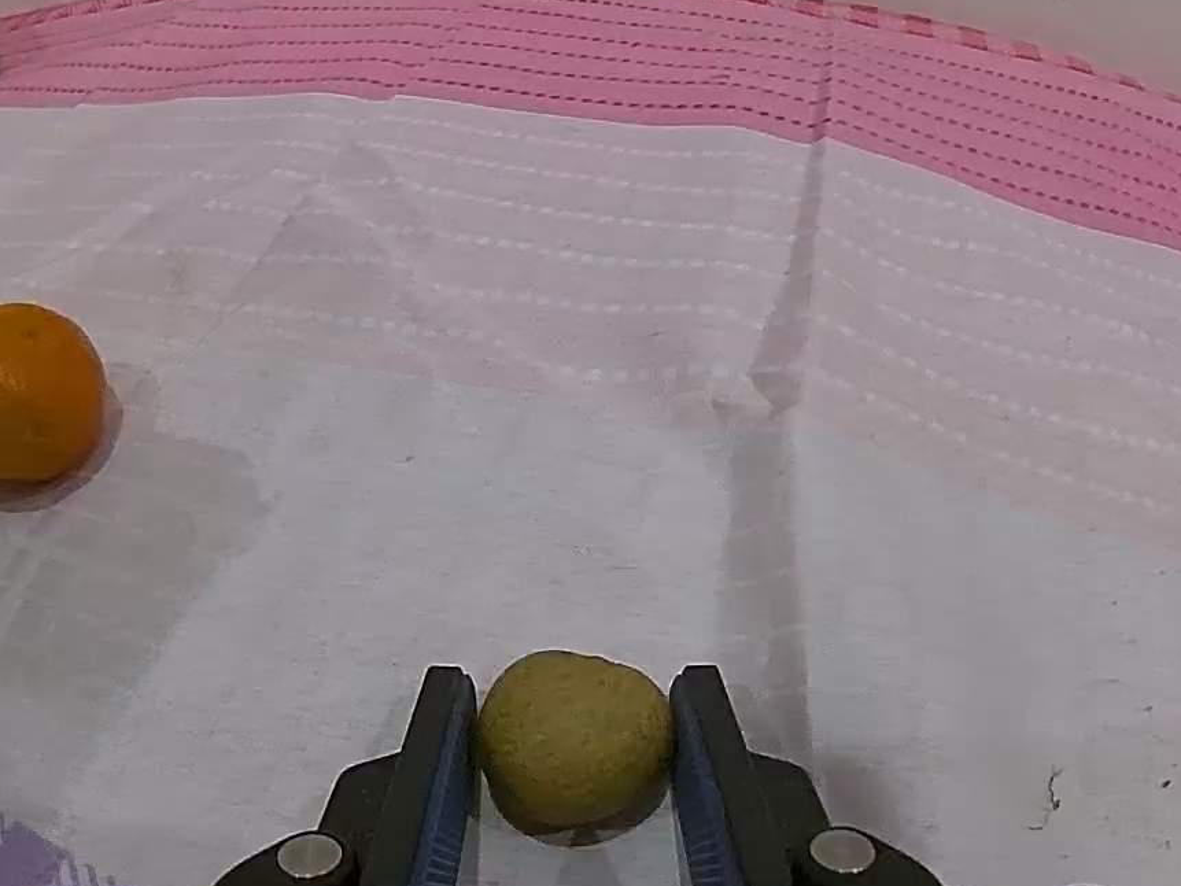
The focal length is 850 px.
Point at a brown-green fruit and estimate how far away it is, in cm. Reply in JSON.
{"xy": [574, 731], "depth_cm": 10.5}
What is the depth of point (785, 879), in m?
0.07
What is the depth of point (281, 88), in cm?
28.2
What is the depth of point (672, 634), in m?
0.14
